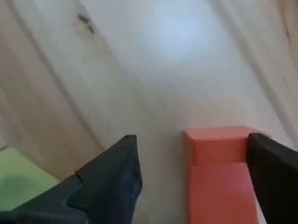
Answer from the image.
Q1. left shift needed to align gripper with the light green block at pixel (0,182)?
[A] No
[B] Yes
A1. B

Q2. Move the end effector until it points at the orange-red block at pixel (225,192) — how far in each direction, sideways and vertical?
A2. 0.4 inches right; 0.7 inches down

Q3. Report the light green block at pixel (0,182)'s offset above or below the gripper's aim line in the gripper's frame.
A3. 0.4 inches down

